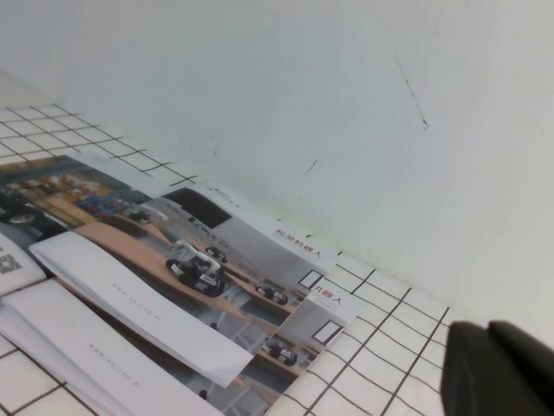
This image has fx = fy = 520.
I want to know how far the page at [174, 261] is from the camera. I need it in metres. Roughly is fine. 0.52 m
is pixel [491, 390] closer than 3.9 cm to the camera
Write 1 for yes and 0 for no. 0
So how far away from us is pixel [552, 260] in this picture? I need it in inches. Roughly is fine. 22 in
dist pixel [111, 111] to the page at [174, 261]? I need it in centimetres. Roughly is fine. 40 cm
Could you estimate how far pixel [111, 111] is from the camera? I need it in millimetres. 824 mm
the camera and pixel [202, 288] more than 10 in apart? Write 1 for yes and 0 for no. 1
